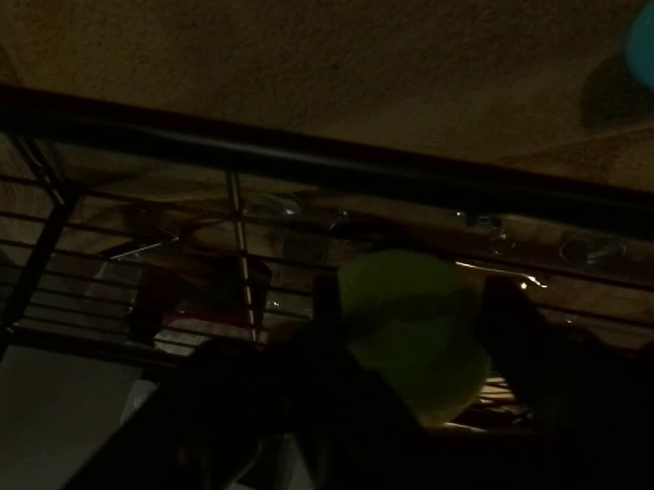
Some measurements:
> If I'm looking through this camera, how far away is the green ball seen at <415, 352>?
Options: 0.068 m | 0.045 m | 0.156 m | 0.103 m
0.156 m
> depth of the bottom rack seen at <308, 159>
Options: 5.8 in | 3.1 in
5.8 in
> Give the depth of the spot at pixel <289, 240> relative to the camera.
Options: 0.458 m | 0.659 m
0.458 m
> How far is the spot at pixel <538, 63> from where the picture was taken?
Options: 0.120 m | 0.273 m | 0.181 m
0.273 m
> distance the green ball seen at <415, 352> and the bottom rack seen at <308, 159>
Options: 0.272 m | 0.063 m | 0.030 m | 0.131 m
0.063 m
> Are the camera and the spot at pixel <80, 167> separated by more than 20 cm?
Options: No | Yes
Yes
